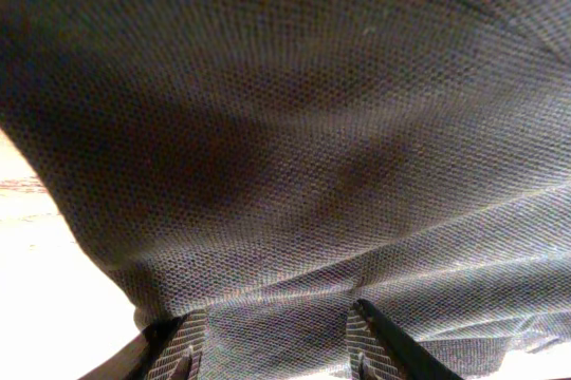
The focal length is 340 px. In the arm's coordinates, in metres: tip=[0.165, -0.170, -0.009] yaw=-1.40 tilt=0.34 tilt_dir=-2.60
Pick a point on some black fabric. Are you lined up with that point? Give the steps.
Black fabric: at (301, 156)
Going straight down, the gripper lands at: (275, 311)
Error right in the image ~ 0.005 m
Error up in the image ~ 0.051 m
Image right, in the arm's axes = (cos(yaw), sin(yaw)) = (cos(-1.40), sin(-1.40)) = (0.170, -0.985)
Image up, in the arm's axes = (-sin(yaw), cos(yaw)) = (0.985, 0.170)
Move = error right * image right + error up * image up = 0.005 * (0.170, -0.985) + 0.051 * (0.985, 0.170) = (0.051, 0.004) m
Goal = tip + move = (0.165, -0.170) + (0.051, 0.004) = (0.216, -0.166) m
Distance to move = sqrt(0.051**2 + 0.004**2) = 0.051 m
Lined up (within 0.02 m)? 0.051 >= 0.02, so no
